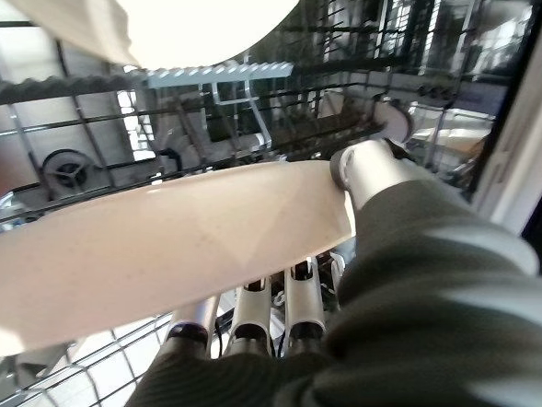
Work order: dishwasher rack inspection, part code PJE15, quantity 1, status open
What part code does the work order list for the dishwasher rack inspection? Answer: PJE15
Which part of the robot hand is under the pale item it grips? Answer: The metallic fingers
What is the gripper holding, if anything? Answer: It is holding a pale, plate-like dish.
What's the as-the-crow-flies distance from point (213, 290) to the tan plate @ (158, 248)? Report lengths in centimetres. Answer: 2.2
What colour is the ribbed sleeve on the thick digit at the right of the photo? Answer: Dark grey
